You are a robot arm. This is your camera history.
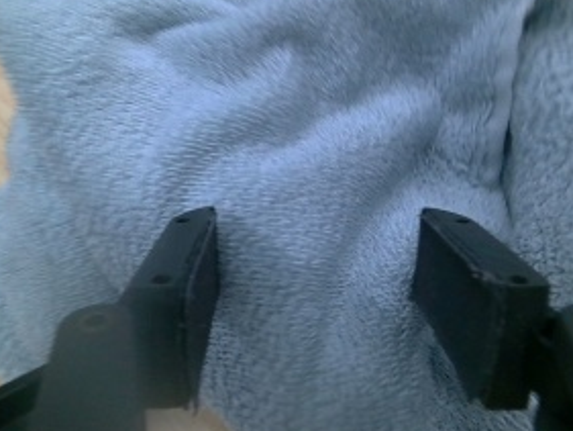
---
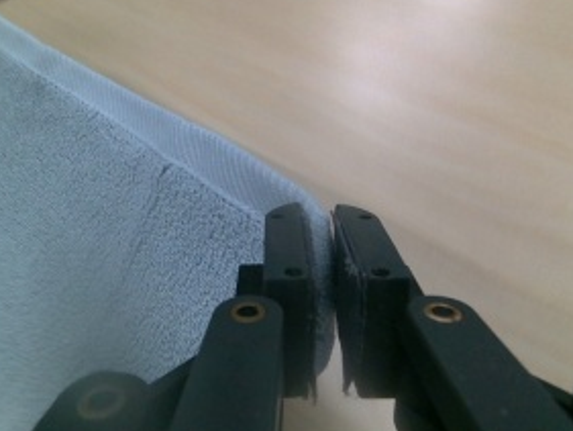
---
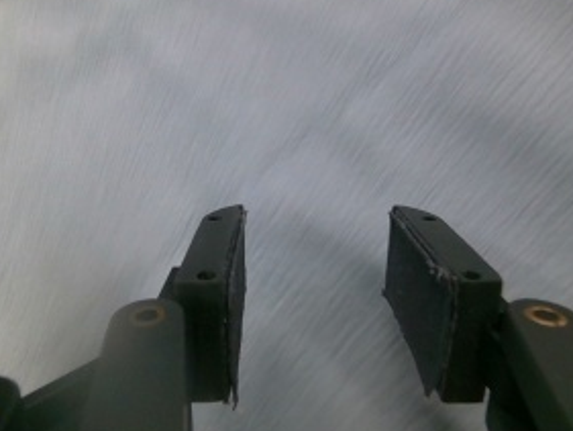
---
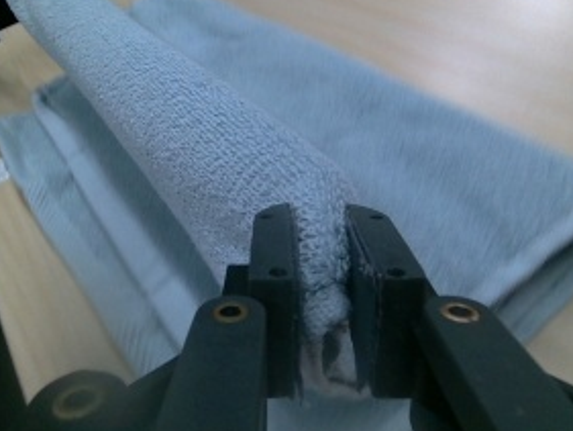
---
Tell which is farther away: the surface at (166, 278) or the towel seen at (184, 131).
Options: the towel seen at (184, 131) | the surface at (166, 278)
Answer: the surface at (166, 278)
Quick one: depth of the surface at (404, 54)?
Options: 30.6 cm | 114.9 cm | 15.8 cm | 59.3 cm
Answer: 30.6 cm
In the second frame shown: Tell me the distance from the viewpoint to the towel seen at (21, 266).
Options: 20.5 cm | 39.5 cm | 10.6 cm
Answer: 20.5 cm
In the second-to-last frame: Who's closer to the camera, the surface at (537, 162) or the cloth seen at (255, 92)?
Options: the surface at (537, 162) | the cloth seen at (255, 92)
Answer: the surface at (537, 162)
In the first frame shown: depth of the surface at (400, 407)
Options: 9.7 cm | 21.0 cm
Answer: 9.7 cm
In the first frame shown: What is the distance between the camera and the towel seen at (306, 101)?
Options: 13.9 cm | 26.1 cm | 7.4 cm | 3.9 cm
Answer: 13.9 cm
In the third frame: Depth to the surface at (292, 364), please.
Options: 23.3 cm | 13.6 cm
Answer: 13.6 cm
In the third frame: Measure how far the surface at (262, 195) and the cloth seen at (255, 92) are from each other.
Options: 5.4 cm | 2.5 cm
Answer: 5.4 cm
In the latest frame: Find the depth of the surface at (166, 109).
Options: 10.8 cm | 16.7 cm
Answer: 16.7 cm
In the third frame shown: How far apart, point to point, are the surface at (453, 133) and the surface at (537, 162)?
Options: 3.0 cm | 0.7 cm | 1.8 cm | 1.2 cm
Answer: 3.0 cm
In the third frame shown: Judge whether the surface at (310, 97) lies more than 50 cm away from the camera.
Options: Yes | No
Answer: No
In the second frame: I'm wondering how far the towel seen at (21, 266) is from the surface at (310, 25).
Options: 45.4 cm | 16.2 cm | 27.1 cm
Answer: 27.1 cm
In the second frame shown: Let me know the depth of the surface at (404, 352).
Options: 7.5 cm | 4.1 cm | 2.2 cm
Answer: 7.5 cm
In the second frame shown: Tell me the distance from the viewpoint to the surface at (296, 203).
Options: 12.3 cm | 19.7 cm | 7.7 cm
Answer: 12.3 cm
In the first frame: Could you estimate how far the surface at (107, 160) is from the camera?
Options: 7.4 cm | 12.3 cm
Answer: 12.3 cm
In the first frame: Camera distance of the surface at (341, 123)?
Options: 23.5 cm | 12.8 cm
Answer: 12.8 cm
